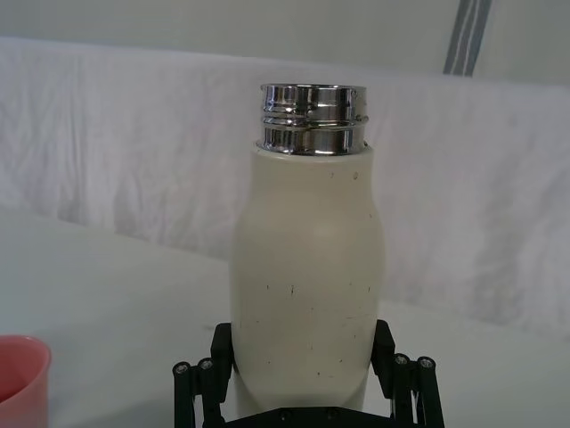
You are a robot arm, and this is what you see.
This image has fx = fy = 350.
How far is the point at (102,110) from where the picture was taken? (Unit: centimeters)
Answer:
Somewhere near 62.3 centimeters.
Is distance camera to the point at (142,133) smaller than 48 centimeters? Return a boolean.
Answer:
false
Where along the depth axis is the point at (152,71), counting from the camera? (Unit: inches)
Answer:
It's roughly 22.7 inches from the lens.
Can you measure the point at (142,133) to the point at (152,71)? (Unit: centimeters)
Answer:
10.4 centimeters
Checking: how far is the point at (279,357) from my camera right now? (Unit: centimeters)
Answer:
That's 14.2 centimeters.
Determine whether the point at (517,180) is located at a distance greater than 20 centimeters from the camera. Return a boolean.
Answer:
true
